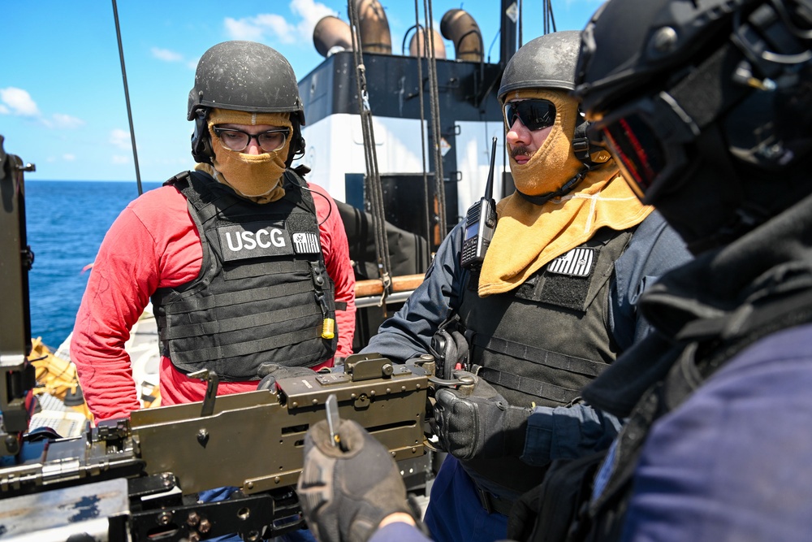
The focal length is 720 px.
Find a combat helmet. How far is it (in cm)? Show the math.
Pixel: (244, 89)
Edge pixels: (190, 93), (297, 86)
Apparent span = sqrt((297 - 190)^2 + (93 - 86)^2) = 107 px
Real span: about 27.5 cm
Depth = focal length * real span / apparent span = 720 * 27.5 / 107 = 185.0 cm
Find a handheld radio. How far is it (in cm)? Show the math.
Pixel: (481, 222)
Edge pixels: (469, 267), (495, 139)
Apparent span = sqrt((495 - 469)^2 + (267 - 139)^2) = 131 px
Real span: about 28.5 cm
Depth = focal length * real span / apparent span = 720 * 28.5 / 131 = 156.6 cm
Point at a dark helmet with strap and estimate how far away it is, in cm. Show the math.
Pixel: (550, 74)
Edge pixels: (532, 40), (592, 165)
Apparent span = sqrt((592 - 532)^2 + (165 - 40)^2) = 139 px
Real span: about 28.6 cm
Depth = focal length * real span / apparent span = 720 * 28.6 / 139 = 148.1 cm
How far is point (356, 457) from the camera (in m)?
1.01
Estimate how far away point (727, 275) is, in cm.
83.7
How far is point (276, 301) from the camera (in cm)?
185.8
